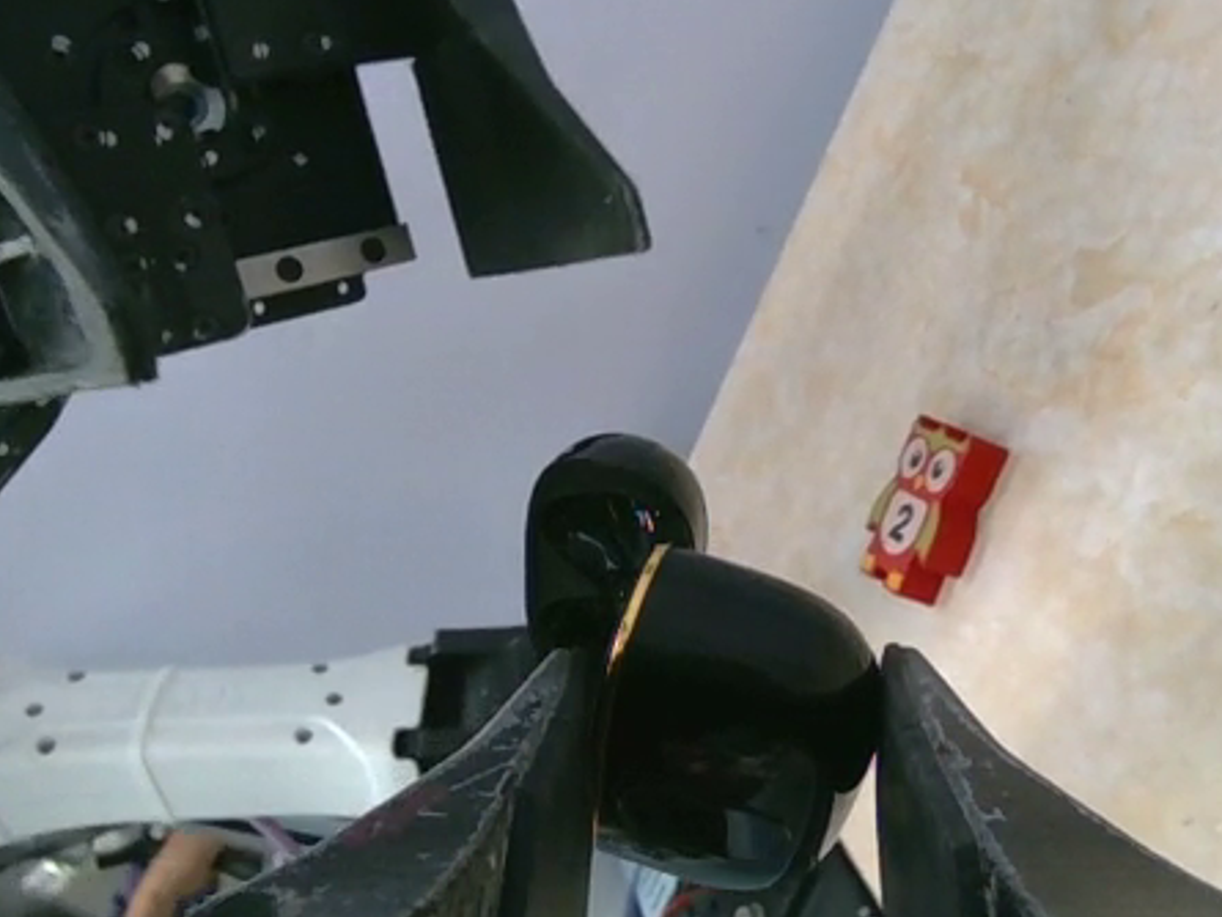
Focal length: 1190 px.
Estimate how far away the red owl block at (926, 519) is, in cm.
46.9
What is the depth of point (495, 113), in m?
0.241
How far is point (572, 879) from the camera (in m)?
0.109
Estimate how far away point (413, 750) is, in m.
0.477
